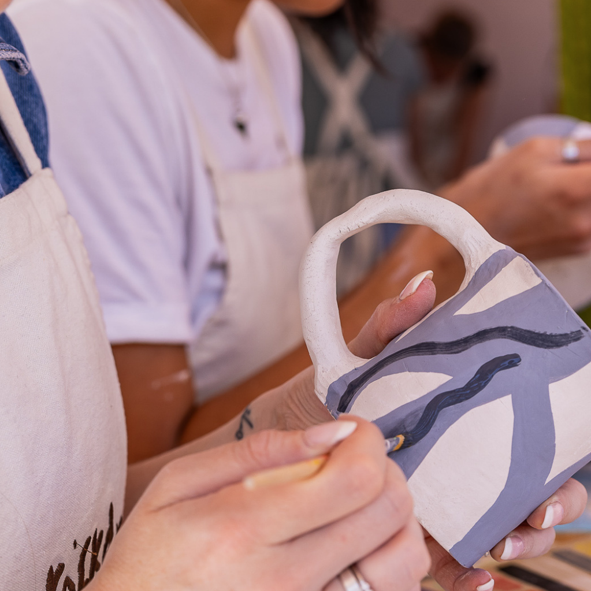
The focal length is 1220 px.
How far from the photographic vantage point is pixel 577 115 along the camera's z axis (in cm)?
311

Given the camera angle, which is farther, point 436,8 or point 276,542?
point 436,8

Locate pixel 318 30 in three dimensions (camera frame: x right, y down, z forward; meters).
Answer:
(0.06, -0.72, 3.32)

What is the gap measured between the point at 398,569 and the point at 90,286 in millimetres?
425

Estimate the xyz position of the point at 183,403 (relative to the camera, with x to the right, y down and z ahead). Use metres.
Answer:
(-0.12, 0.11, 1.30)

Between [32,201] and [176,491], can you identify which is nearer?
[176,491]

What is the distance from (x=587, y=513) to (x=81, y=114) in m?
0.66

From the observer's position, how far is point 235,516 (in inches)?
23.2

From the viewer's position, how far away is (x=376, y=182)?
3.82 meters

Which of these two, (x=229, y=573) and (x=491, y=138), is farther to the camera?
(x=491, y=138)

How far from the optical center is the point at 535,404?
71cm

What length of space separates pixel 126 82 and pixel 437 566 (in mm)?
698

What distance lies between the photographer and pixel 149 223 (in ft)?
4.28

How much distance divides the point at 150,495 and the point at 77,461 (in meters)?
0.25

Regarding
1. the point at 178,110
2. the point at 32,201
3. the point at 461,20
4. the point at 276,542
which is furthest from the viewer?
the point at 461,20

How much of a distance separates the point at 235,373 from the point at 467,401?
80 cm

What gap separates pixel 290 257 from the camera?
1577 millimetres

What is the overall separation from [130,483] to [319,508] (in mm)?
480

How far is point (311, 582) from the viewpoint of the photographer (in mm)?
600

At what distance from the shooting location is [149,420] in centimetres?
125

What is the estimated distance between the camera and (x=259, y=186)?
1525 millimetres

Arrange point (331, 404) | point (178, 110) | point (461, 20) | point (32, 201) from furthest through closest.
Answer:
point (461, 20) → point (178, 110) → point (32, 201) → point (331, 404)

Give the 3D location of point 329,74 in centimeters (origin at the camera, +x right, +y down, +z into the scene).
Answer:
(10, -65, 358)
